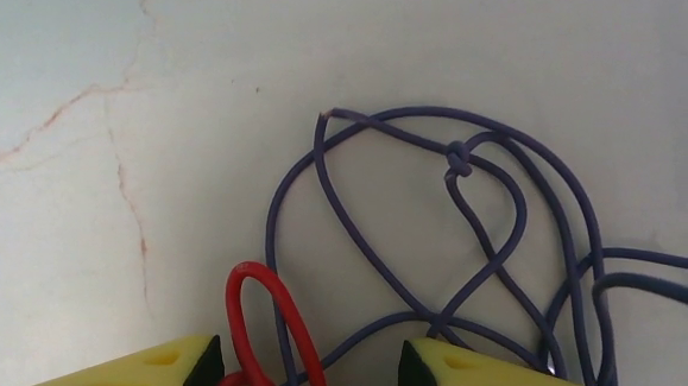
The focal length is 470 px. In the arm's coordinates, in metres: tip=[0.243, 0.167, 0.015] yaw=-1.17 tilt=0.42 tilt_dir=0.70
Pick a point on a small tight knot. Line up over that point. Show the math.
Small tight knot: pixel (456, 151)
Going straight down, the gripper lands at: (312, 360)
Error right in the picture ~ 0.028 m
Error up in the picture ~ 0.043 m
Picture right, in the arm's axes = (cos(yaw), sin(yaw)) = (cos(-1.17), sin(-1.17)) = (0.390, -0.921)
Picture up, in the arm's axes = (-sin(yaw), cos(yaw)) = (0.921, 0.390)
Move = error right * picture right + error up * picture up = 0.028 * (0.390, -0.921) + 0.043 * (0.921, 0.390) = (0.051, -0.009) m
Target = tip + move = (0.243, 0.167) + (0.051, -0.009) = (0.294, 0.158) m
Distance to move = sqrt(0.051**2 + (-0.009)**2) = 0.052 m
Lined up already (within 0.02 m)? 0.052 >= 0.02, so no
